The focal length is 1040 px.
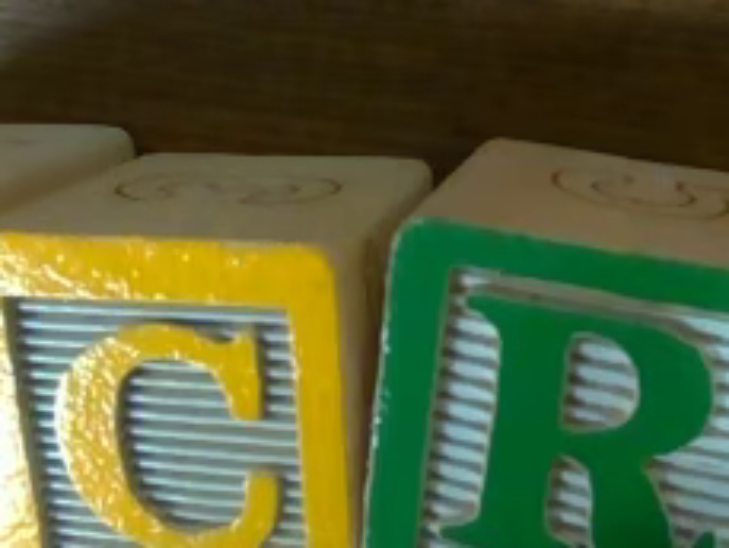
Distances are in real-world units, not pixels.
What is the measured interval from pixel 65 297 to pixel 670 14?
5.4cm

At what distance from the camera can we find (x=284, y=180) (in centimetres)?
8.9

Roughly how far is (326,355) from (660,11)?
0.139 feet

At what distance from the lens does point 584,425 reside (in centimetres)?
6.5

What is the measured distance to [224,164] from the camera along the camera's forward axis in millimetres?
96

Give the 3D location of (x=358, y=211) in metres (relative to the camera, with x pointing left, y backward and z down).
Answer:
(0.000, -0.077, -0.005)

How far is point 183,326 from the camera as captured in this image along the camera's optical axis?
0.073 m

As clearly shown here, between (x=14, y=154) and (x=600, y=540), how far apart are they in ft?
0.194

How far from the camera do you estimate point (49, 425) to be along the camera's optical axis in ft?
0.260

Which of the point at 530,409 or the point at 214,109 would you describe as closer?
the point at 530,409

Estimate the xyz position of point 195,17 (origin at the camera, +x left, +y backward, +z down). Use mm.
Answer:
(16, -98, -24)

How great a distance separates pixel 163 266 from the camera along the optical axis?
0.233ft

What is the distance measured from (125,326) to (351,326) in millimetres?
16

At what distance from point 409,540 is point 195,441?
1.7 cm

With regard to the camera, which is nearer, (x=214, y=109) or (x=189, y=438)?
(x=189, y=438)

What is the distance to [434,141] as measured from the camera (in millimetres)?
95

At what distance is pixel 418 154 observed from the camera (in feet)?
0.315

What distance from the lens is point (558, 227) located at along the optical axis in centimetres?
6.6

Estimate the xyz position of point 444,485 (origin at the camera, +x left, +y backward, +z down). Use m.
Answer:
(-0.005, -0.069, 0.014)
